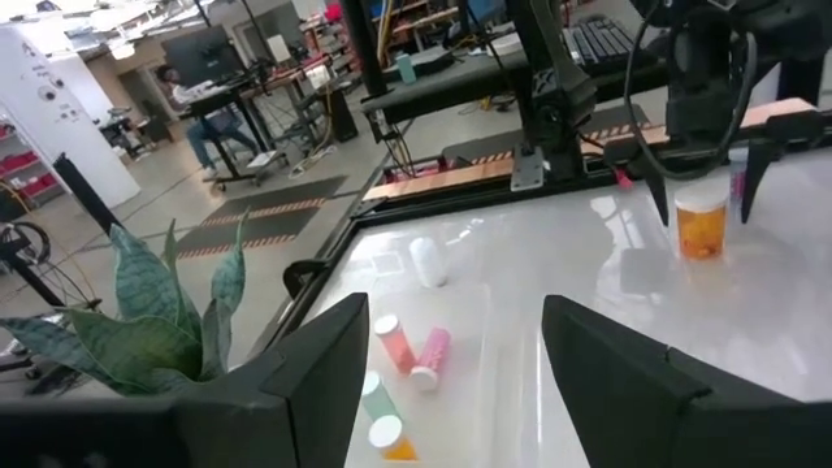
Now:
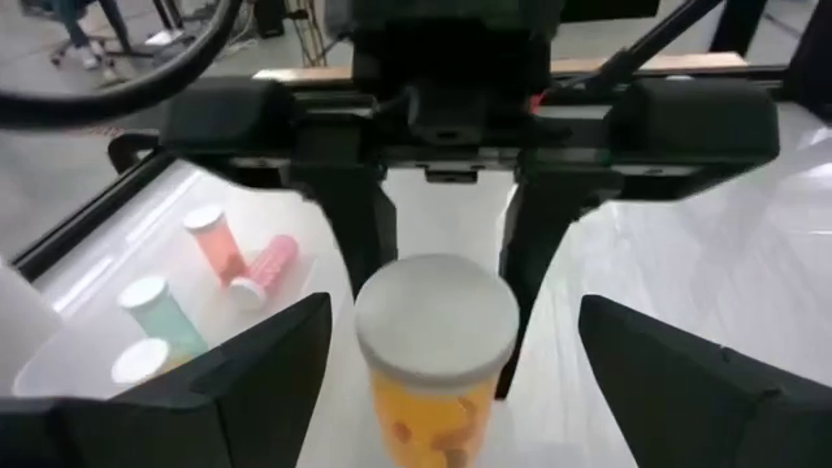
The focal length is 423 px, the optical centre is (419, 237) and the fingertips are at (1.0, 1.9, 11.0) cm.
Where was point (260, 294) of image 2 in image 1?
[433, 376]
